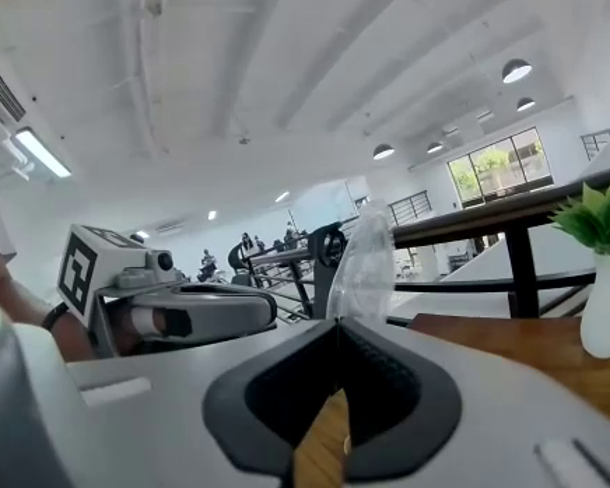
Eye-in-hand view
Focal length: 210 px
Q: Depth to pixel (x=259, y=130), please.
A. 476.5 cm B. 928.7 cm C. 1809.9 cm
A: A
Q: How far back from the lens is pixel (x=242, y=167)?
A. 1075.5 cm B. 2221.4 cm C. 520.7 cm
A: C
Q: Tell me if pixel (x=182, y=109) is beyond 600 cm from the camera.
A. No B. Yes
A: A
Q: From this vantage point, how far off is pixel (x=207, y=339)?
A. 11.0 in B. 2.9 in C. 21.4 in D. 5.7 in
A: D
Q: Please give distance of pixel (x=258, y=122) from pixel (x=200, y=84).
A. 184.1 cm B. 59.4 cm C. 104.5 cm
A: A
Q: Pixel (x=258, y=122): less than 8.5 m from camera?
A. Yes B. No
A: A
